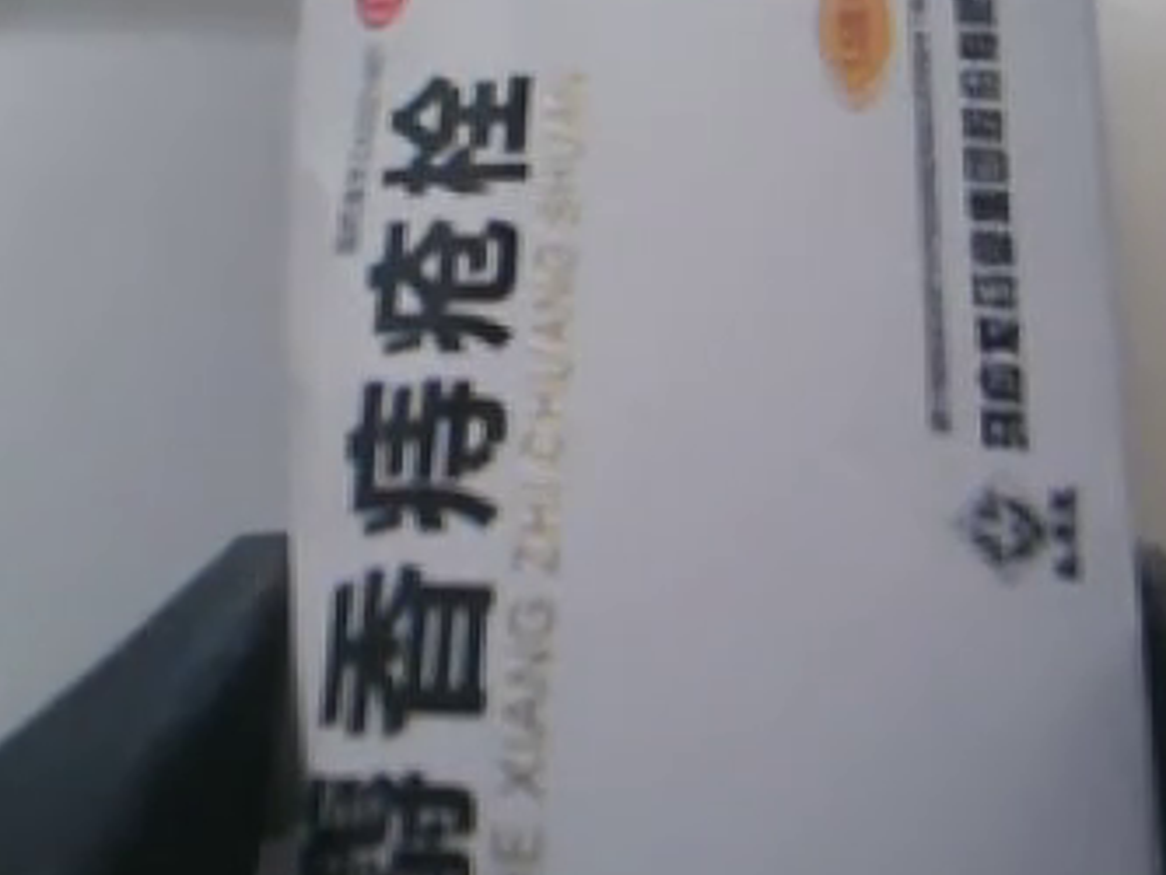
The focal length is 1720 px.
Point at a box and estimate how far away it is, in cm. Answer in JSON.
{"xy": [702, 460], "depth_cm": 10.1}
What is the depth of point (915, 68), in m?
0.11
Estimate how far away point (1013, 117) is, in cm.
10.9
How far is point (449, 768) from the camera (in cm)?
9.6
